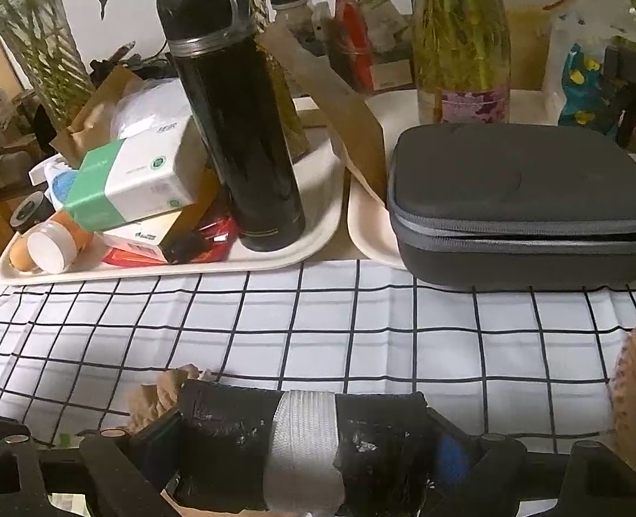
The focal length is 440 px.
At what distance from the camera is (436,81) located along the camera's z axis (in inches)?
16.38

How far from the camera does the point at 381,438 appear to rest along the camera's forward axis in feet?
0.353

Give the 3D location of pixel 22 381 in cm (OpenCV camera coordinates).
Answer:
(-28.0, 10.8, 33.7)

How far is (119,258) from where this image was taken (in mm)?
421

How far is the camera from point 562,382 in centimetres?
25.5

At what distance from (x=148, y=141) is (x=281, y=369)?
25.2cm

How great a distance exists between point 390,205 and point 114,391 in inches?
10.05

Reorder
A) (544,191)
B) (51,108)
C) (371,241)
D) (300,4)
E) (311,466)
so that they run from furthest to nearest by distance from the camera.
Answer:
(300,4), (51,108), (371,241), (544,191), (311,466)

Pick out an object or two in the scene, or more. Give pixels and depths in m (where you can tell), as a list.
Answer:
- black flask (234, 135): 0.314 m
- checked cloth (311, 323): 0.328 m
- white tray (311, 247): 0.365 m
- white band (305, 448)
- black soft roll (229, 448): 0.111 m
- grey zip case (522, 200): 0.267 m

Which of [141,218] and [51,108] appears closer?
[141,218]

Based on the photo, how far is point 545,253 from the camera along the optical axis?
260 mm

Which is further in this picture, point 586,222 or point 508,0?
point 508,0

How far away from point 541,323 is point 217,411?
256 mm

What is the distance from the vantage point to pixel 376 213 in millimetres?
382

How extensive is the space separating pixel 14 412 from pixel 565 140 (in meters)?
0.536

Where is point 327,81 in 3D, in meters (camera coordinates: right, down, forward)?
(0.008, -0.149, 0.349)

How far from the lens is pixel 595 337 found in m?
0.271

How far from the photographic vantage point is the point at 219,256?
0.393 m
